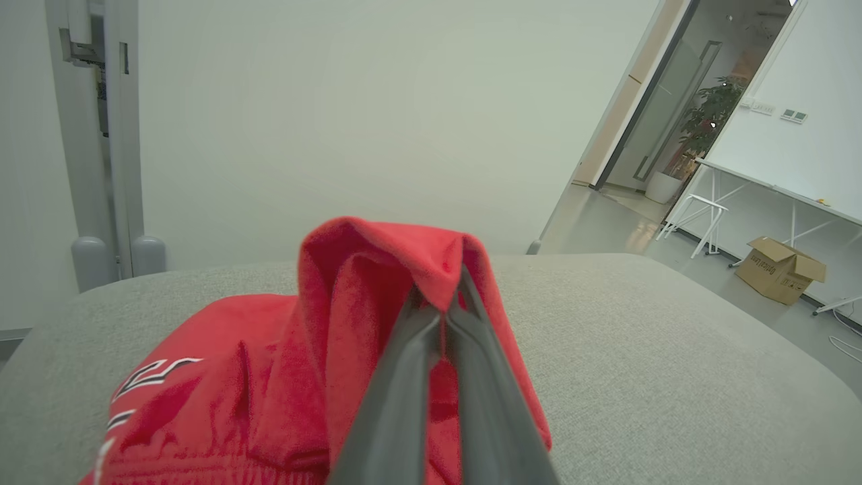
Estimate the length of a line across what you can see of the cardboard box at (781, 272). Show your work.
True span ≈ 34.2 cm
Endpoints: (771, 298), (792, 248)
Apparent span = sqrt((792 - 771)^2 + (298 - 248)^2) = 54 px
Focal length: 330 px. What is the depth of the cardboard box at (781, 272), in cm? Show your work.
Distance = focal length * true span / apparent span = 330 * 34.2 / 54 = 209.0 cm
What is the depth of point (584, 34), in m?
0.698
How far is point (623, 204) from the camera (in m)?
3.592
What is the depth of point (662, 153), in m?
4.203
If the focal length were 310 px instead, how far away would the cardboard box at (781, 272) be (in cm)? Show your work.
Distance = focal length * true span / apparent span = 310 * 34.2 / 54 = 196.3 cm
